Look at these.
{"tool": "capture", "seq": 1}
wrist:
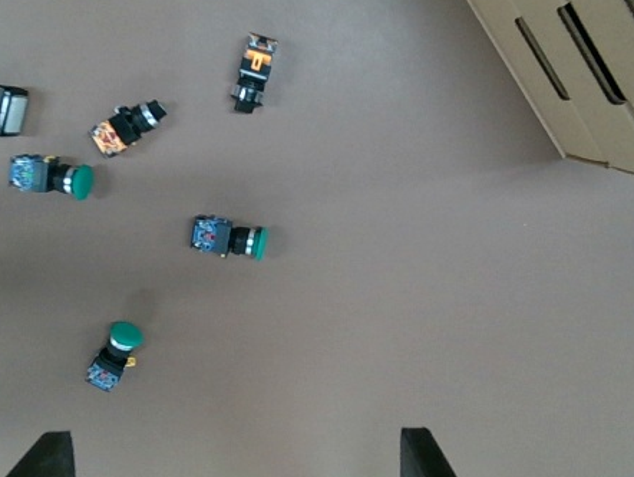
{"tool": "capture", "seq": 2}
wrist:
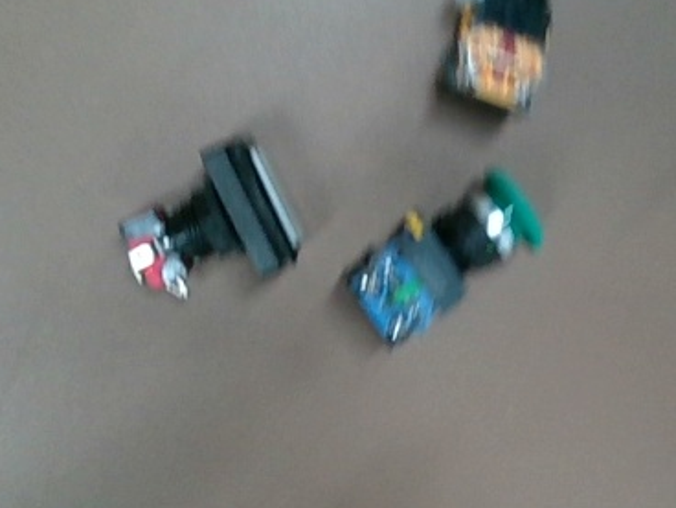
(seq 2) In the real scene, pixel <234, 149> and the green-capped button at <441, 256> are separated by 87 mm, point to point.
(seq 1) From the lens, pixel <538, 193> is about 627 mm away.
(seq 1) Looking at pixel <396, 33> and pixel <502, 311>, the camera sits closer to pixel <396, 33>.
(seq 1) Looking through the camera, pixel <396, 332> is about 659 mm away.
